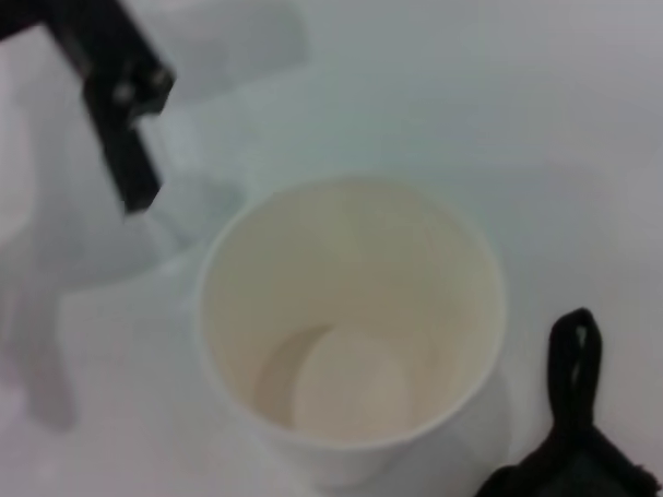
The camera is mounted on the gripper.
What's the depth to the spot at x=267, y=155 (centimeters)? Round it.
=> 29 cm
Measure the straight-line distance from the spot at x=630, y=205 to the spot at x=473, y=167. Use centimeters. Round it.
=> 7 cm
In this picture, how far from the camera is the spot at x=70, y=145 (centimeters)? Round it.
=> 28 cm
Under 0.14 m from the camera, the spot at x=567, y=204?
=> nope
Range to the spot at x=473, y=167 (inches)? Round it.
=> 12 in
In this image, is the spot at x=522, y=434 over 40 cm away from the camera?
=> nope
